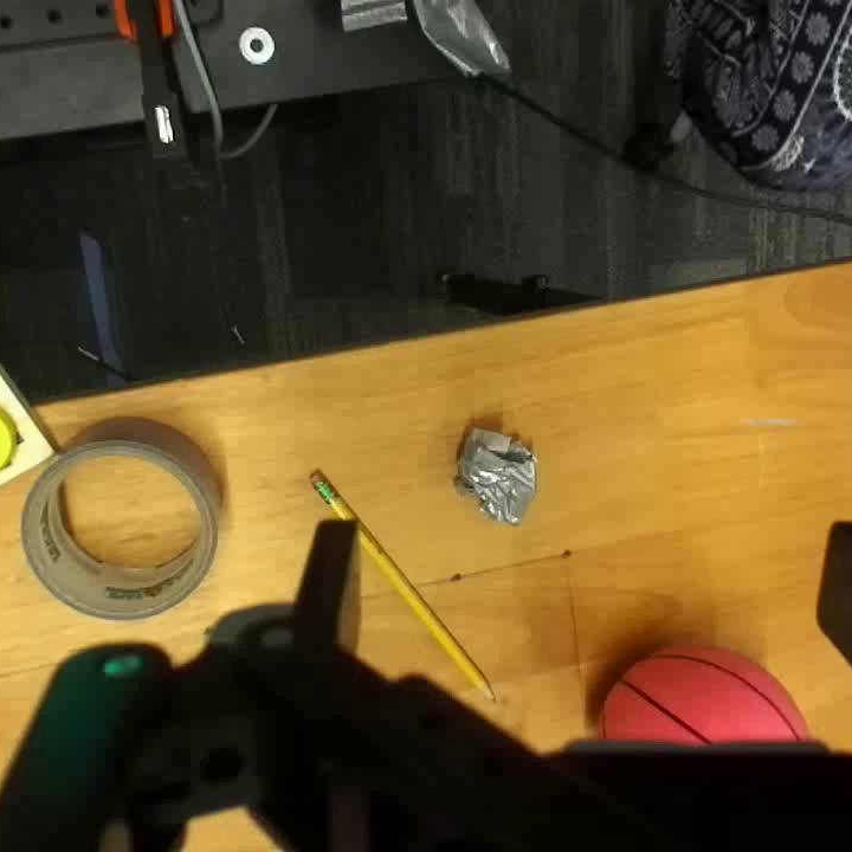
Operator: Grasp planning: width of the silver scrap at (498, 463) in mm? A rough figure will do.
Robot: 45 mm.
